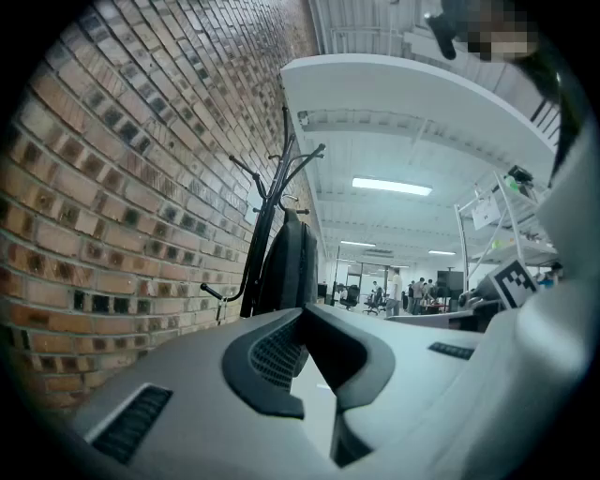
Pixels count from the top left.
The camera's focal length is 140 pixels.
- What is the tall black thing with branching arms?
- It looks like a coat rack.
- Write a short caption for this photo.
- A fisheye view from a gripper shows a brick wall on the left and a busy, bright workspace in the distance.
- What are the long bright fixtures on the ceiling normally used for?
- They are normally used to light up the room.
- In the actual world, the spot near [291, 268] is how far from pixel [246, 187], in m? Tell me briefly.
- It's about 0.56 meters.
